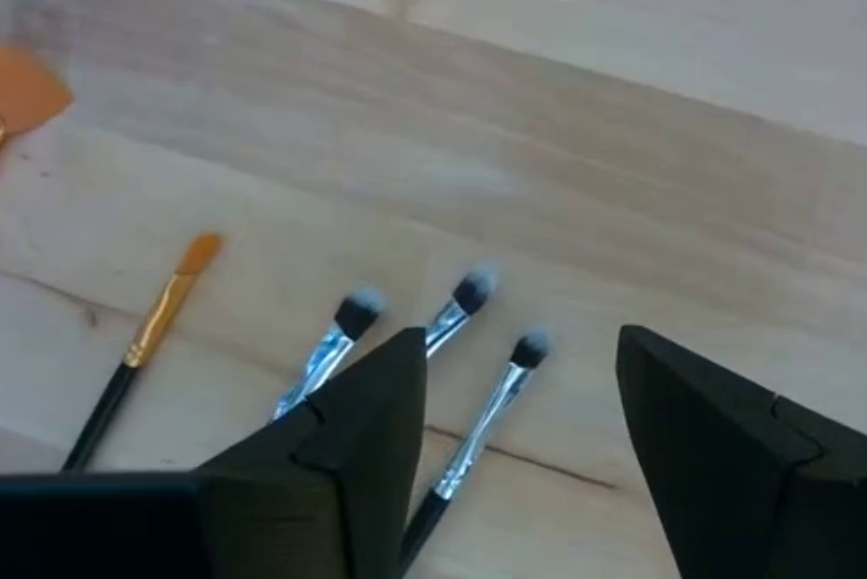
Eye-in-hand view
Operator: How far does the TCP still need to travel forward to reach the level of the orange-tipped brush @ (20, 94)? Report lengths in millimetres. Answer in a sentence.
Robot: Only counting the approach direction, the orange-tipped brush @ (20, 94) is forward of the fingertip plane by 50 mm.
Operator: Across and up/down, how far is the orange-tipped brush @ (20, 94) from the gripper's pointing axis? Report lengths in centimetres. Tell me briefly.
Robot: The gripper should go 12.6 cm left and 4.4 cm up.
